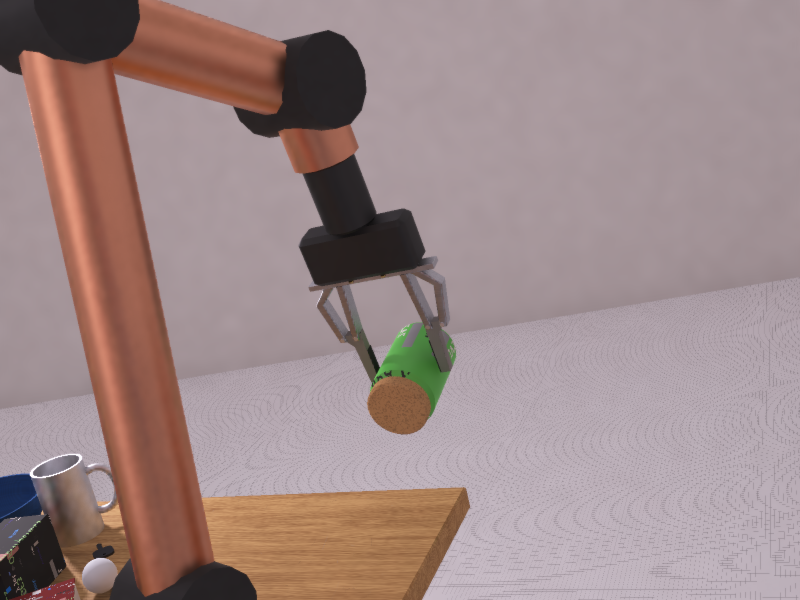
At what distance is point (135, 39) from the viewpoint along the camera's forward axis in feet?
2.435

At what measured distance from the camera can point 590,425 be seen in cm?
341.3

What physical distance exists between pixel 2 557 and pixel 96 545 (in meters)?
0.159

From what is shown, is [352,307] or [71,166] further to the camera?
[352,307]

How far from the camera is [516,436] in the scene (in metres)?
3.459

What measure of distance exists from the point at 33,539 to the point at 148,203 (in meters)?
3.655

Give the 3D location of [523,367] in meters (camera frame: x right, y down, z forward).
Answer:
(0.499, 0.272, 4.074)

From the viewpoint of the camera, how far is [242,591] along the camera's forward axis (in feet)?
2.652

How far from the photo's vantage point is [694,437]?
3.162 meters

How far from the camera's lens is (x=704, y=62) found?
417.6cm

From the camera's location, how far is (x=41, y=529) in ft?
3.991

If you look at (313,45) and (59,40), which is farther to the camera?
(313,45)

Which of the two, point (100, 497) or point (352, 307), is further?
point (100, 497)

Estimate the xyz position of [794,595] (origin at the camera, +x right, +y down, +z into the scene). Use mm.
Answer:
(902, 675, 2307)

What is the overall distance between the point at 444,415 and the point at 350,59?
2.978 m

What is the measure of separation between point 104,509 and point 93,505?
0.73 inches

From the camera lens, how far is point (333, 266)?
3.138ft
